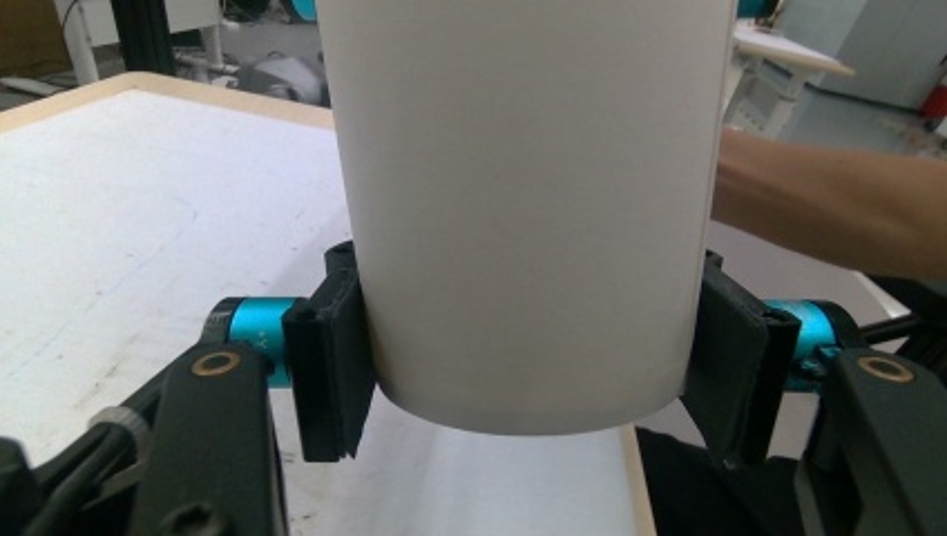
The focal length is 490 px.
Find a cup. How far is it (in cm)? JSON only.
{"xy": [525, 213], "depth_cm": 6.4}
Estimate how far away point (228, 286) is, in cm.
30.2
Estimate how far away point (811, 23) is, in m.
4.400
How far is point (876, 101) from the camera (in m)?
4.840
